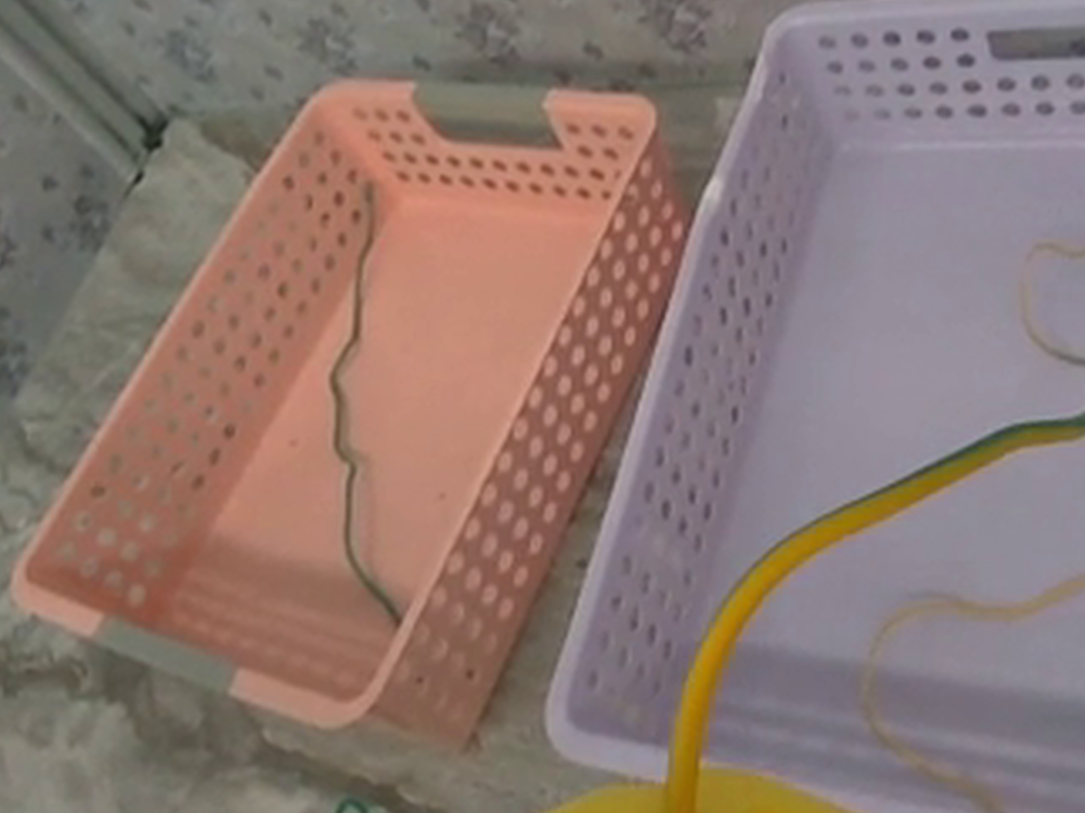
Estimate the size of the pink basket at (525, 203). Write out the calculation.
Physical size: about 29.7 cm
Edge pixels: (225, 691), (506, 91)
Apparent size = sqrt((506 - 225)^2 + (691 - 91)^2) = 663 px
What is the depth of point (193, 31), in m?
0.81
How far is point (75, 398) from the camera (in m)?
0.75
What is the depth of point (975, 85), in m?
0.58
